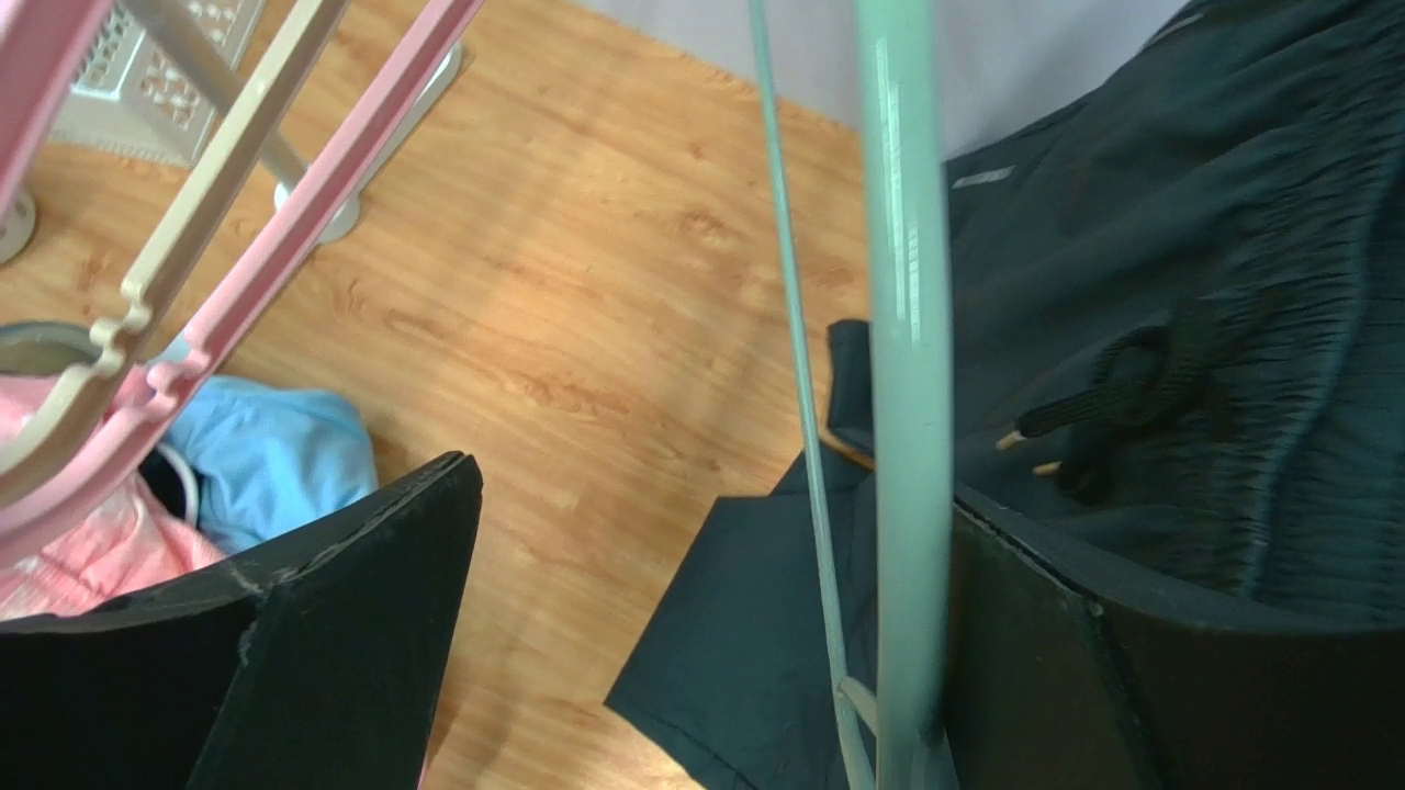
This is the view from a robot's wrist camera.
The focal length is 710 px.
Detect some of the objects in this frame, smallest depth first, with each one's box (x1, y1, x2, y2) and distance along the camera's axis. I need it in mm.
- pink cloth: [0, 375, 224, 620], 379 mm
- light blue cloth: [165, 375, 379, 554], 438 mm
- white plastic basket: [50, 0, 263, 167], 513 mm

